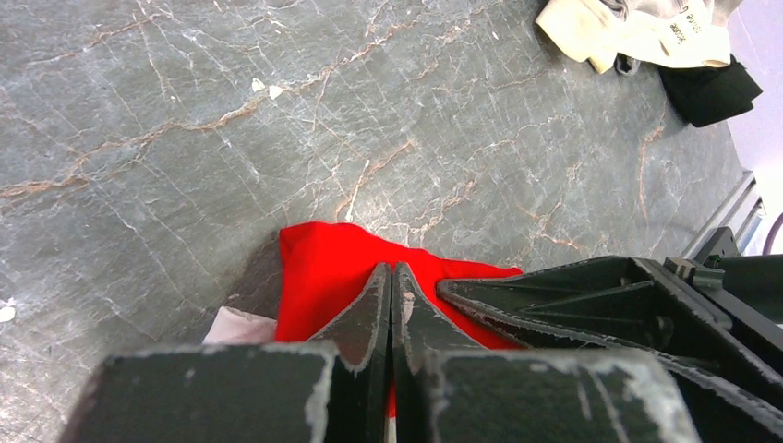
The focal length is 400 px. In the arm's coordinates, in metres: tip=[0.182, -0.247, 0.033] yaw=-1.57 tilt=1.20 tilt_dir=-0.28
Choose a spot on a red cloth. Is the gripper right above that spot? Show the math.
Red cloth: at (330, 253)
Going straight down, the gripper lands at: (356, 278)
Error right in the image ≈ -0.026 m
Error up in the image ≈ 0.005 m
Image right, in the arm's axes = (cos(yaw), sin(yaw)) = (cos(-1.57), sin(-1.57)) = (0.001, -1.000)
Image up, in the arm's axes = (-sin(yaw), cos(yaw)) = (1.000, 0.001)
Move = error right * image right + error up * image up = -0.026 * (0.001, -1.000) + 0.005 * (1.000, 0.001) = (0.005, 0.026) m
New position = tip + move = (0.182, -0.247) + (0.005, 0.026) = (0.187, -0.221) m
Length of the move = sqrt(0.005^2 + 0.026^2) = 0.026 m
Lined up (within 0.02 m)? 0.026 >= 0.02, so no
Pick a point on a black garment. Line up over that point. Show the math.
Black garment: at (710, 92)
Going straight down, the gripper lands at: (356, 278)
Error right in the image ≈ 0.376 m
Error up in the image ≈ 0.198 m
Image right, in the arm's axes = (cos(yaw), sin(yaw)) = (cos(-1.57), sin(-1.57)) = (0.001, -1.000)
Image up, in the arm's axes = (-sin(yaw), cos(yaw)) = (1.000, 0.001)
Move = error right * image right + error up * image up = 0.376 * (0.001, -1.000) + 0.198 * (1.000, 0.001) = (0.198, -0.376) m
New position = tip + move = (0.182, -0.247) + (0.198, -0.376) = (0.380, -0.623) m
Length of the move = sqrt(0.198^2 + (-0.376)^2) = 0.425 m
Lined up before the move (within 0.02 m)? 0.425 >= 0.02, so no
